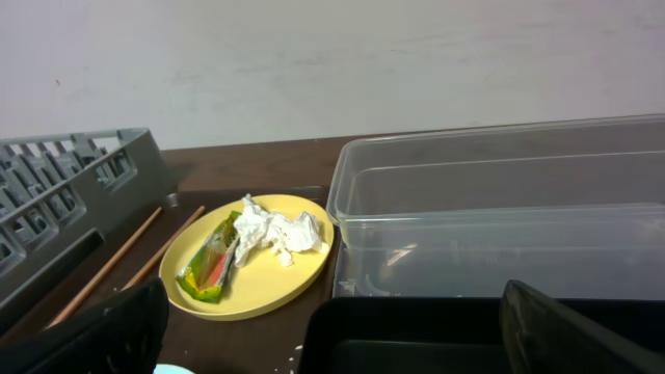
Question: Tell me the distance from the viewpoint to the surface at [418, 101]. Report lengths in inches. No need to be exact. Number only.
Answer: 22

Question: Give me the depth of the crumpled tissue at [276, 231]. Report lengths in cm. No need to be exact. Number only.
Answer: 36

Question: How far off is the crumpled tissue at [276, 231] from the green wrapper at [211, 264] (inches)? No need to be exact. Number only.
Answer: 3

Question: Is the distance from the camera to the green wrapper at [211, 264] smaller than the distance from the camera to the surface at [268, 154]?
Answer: yes

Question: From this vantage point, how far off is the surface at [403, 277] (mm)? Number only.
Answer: 286

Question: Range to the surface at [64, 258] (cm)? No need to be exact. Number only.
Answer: 38

